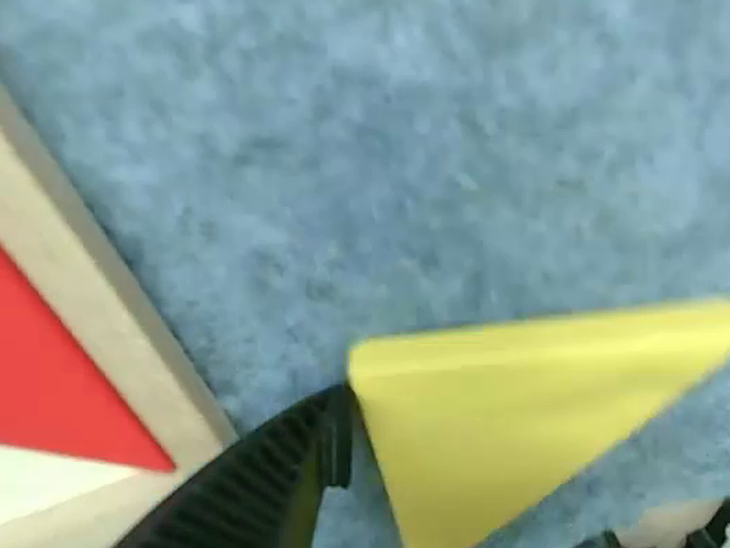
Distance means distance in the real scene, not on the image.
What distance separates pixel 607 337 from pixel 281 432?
0.06m

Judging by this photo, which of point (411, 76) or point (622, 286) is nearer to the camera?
point (411, 76)

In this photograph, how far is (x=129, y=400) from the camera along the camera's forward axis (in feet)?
0.34

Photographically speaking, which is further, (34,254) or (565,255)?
(565,255)

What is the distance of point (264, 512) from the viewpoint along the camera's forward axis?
0.09 m

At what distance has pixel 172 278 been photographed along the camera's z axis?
0.10m

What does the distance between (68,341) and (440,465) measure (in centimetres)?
7.1

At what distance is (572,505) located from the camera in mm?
156

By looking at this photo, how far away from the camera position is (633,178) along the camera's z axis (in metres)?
0.10

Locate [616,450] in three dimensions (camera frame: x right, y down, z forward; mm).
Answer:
(60, 42, 146)

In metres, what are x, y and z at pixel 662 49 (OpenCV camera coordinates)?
(0.045, -0.034, 0.093)

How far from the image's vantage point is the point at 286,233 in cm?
10.0

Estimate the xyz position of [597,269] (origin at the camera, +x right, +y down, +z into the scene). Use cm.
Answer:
(4.3, -0.1, 11.5)

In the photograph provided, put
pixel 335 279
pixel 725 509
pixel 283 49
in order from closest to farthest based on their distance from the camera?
pixel 283 49
pixel 335 279
pixel 725 509

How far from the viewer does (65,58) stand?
0.08 metres

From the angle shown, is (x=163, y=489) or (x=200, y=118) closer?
(x=200, y=118)

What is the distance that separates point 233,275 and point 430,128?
0.04m

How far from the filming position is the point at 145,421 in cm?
10.7

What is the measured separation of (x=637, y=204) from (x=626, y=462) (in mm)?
73

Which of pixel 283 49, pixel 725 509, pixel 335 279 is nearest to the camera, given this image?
pixel 283 49

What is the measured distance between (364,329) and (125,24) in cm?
6.1

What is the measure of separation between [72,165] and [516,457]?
0.09 metres

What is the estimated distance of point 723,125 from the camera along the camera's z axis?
10.2 cm
